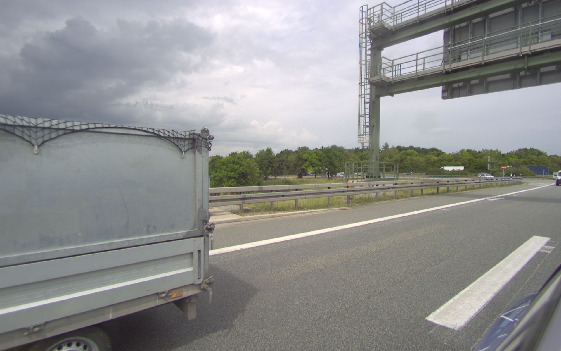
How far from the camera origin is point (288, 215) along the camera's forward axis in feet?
32.0

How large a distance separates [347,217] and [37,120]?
884 cm

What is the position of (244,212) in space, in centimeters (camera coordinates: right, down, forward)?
(-107, 128, 960)

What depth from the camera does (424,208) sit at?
11739 millimetres

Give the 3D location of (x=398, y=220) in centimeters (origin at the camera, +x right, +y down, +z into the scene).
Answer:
(368, 140, 880)

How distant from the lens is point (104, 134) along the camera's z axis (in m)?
1.93

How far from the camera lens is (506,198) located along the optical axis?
51.7ft

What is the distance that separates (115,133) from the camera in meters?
1.97

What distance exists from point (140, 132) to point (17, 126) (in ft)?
2.14

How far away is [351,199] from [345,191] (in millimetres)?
2840

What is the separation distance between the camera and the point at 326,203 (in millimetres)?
12833

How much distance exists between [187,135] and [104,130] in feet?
1.90

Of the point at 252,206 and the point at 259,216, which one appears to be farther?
the point at 252,206

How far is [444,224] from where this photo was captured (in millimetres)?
7981

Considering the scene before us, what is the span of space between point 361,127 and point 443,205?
6415 mm

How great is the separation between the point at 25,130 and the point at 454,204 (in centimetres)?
1486

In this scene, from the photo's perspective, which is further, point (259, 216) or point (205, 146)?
point (259, 216)

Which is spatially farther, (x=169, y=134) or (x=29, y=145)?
(x=169, y=134)

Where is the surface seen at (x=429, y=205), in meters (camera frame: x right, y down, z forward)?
(6.51, 1.37, 12.37)

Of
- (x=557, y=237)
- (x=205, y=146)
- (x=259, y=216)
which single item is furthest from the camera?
(x=259, y=216)

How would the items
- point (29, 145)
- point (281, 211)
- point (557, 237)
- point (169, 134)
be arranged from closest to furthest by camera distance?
point (29, 145), point (169, 134), point (557, 237), point (281, 211)

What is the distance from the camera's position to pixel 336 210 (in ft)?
36.3

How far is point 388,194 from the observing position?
698 inches
